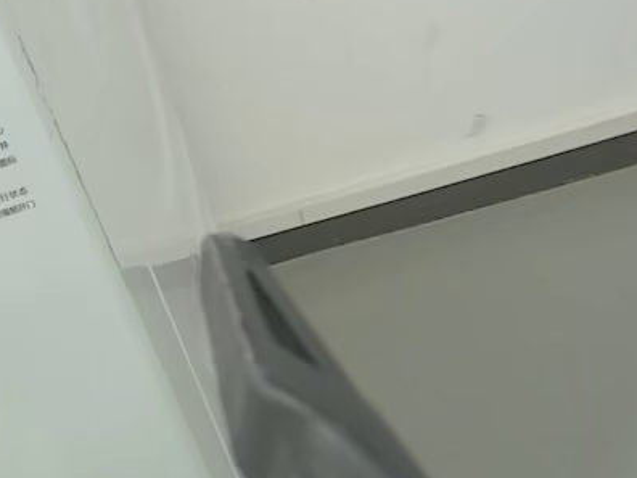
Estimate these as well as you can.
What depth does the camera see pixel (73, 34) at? I'd estimate 0.364 m.
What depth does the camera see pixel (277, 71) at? I'd estimate 0.934 m.
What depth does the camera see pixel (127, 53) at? I'd estimate 0.565 m.
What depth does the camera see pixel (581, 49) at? I'd estimate 0.972 m.
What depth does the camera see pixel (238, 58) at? I'd estimate 0.918 m.
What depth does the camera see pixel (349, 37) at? I'd estimate 0.925 m.
